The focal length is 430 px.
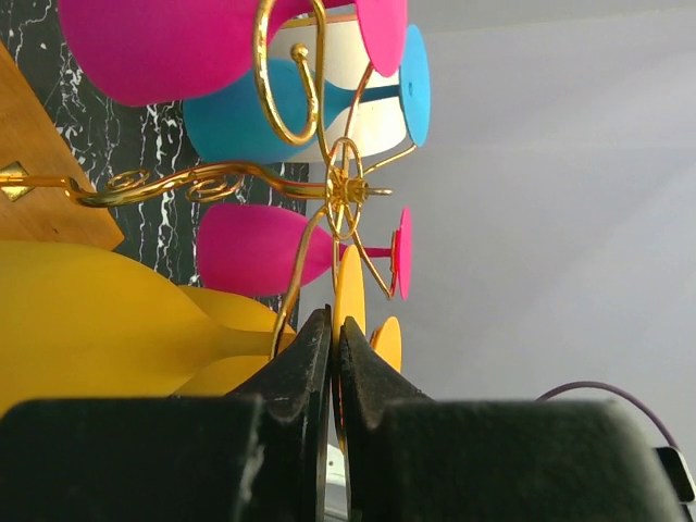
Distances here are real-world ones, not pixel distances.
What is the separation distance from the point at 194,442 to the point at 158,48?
23.8cm

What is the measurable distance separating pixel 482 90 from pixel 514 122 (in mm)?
94

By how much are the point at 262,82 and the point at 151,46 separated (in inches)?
5.20

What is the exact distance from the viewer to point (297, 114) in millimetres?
298

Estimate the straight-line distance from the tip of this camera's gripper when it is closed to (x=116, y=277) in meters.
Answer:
0.09

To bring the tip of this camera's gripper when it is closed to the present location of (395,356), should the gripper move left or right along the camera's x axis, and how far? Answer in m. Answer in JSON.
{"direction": "right", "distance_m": 0.038}

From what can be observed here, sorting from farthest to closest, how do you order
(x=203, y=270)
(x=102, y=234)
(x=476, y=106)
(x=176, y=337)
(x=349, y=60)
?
(x=476, y=106) > (x=349, y=60) > (x=102, y=234) > (x=203, y=270) > (x=176, y=337)

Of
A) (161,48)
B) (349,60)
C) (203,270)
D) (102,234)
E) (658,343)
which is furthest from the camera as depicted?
(658,343)

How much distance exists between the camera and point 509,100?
2.671 feet

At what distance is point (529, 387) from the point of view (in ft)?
2.51

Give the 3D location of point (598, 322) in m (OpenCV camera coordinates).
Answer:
(0.445, 0.101, 0.725)

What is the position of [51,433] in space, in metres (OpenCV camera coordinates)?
(-0.022, 0.013, 0.031)

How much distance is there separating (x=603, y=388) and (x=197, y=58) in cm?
77.4

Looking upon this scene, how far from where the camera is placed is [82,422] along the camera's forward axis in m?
0.03

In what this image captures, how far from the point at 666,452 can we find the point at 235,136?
42.5 cm

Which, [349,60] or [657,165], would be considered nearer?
[349,60]

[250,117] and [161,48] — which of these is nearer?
[161,48]

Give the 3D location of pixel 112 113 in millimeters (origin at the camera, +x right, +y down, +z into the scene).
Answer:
(-245, -162, 454)

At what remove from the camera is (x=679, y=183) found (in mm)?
690

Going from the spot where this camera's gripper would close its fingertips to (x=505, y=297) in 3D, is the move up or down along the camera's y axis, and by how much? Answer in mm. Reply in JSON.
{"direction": "down", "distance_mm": 43}

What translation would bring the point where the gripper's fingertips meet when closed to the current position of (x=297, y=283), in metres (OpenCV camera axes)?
(-0.014, -0.012, 0.011)

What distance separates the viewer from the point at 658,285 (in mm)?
691

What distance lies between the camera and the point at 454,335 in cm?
82.3

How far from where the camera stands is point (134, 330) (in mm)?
156

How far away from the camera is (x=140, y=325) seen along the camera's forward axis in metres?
0.16

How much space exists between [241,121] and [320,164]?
25.90 inches
